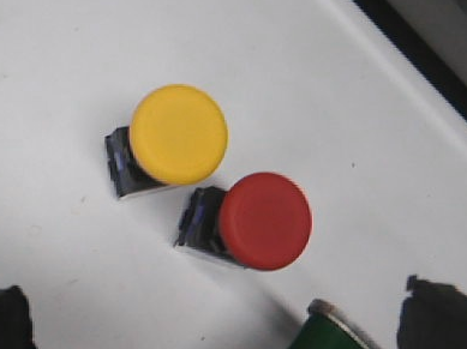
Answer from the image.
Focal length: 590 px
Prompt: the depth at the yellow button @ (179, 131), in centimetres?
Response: Roughly 22.1 centimetres from the viewpoint.

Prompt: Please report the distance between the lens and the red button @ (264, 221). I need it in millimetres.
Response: It's about 227 millimetres away.

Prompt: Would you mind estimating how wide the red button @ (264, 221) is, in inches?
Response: Best guess: 1.5 inches.

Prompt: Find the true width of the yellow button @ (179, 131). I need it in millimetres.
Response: Somewhere near 38 millimetres.

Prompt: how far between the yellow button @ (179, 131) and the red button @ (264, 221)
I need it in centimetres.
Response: About 4.7 centimetres, straight-line.

